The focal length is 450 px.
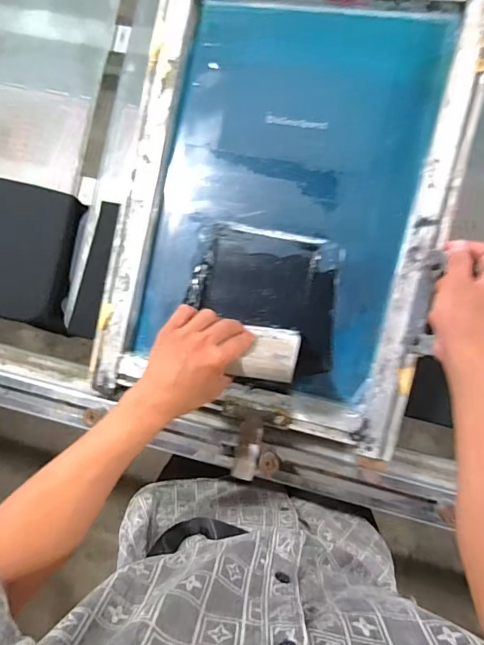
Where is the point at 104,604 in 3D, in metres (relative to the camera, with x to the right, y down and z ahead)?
(-0.098, 0.202, 0.305)

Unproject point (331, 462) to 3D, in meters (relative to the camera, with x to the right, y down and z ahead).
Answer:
(0.115, 0.184, 0.581)

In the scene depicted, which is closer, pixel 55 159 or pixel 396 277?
pixel 396 277

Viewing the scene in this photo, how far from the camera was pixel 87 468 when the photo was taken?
15.68 inches

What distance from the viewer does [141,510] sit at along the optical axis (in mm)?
563

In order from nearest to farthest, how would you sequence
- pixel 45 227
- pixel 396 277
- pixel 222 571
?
pixel 222 571 → pixel 396 277 → pixel 45 227

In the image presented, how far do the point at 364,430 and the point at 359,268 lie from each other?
0.20 metres

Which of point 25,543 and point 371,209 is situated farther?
point 371,209

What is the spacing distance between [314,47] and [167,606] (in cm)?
59.8

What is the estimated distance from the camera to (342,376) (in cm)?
56.2

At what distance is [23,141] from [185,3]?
0.29 meters

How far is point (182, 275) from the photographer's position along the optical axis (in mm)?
593

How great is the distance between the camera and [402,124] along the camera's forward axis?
553 millimetres

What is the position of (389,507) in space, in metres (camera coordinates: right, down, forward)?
(0.191, 0.242, 0.582)

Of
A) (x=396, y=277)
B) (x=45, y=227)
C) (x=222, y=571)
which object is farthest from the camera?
(x=45, y=227)

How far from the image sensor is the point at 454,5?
527 mm

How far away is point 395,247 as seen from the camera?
1.800ft

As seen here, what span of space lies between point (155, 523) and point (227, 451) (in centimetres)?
13.2

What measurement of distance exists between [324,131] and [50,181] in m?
0.39

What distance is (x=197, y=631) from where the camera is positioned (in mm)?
281

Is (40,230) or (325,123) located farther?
(40,230)

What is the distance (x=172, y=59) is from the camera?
57.6 centimetres

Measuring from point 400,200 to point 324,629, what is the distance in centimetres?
45.2
